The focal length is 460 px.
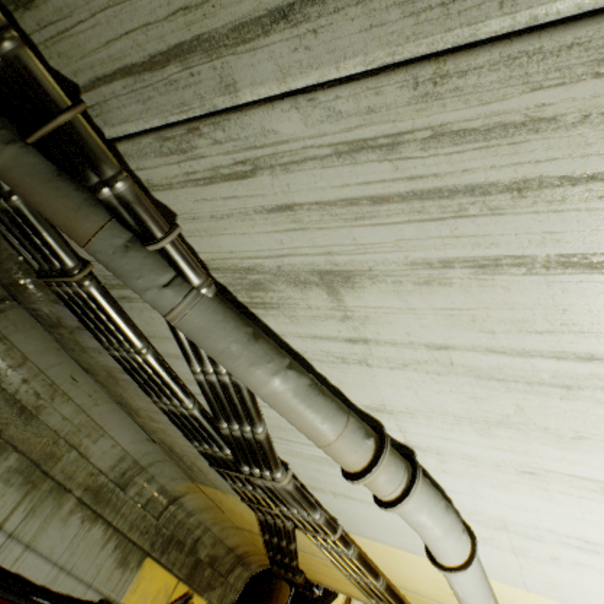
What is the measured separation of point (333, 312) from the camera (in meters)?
2.08

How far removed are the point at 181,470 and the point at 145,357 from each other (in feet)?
8.21

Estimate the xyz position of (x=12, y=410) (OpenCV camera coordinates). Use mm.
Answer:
(-2426, 876, 4111)

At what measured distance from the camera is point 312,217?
1714 mm

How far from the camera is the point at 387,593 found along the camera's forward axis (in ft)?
15.1

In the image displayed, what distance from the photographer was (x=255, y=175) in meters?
1.68

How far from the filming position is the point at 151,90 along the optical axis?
62.3 inches

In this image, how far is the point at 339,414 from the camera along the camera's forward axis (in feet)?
8.00

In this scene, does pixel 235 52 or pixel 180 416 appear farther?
pixel 180 416

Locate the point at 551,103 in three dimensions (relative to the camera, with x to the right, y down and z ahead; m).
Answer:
(0.62, -0.50, 1.08)

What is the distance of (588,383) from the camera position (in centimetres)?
175

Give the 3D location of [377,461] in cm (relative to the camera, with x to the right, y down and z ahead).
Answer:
(39, 79, 249)

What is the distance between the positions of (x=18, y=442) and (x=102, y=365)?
1.05m

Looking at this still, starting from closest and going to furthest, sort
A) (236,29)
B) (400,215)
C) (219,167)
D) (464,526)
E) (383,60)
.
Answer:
(383,60) < (236,29) < (400,215) < (219,167) < (464,526)

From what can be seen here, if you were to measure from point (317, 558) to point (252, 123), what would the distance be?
16.8 feet

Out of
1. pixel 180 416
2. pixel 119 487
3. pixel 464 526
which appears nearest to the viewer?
pixel 464 526

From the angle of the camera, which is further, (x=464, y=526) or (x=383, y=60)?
(x=464, y=526)

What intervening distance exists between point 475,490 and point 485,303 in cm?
152

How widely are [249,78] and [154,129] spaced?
1.72ft

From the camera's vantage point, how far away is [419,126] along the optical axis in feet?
4.17

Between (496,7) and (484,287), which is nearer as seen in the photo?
(496,7)

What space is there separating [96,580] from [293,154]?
4.98 meters

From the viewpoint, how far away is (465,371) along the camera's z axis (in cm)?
200
